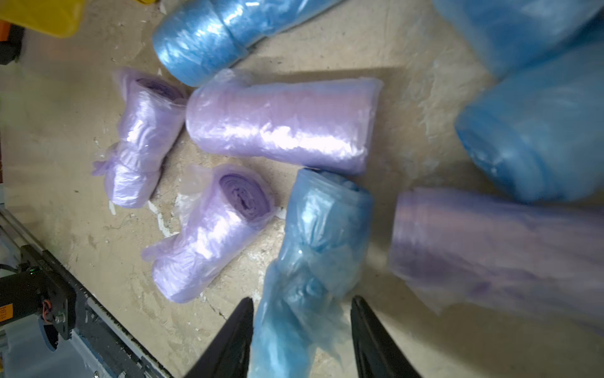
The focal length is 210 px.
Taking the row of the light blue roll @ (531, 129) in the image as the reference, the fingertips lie below it.
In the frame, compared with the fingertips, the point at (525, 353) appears lower.
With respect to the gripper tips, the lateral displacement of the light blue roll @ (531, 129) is 6.3 cm right.
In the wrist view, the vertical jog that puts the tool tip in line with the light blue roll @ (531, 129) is 7.5 cm up.
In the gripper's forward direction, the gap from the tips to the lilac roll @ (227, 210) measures 3.2 cm.
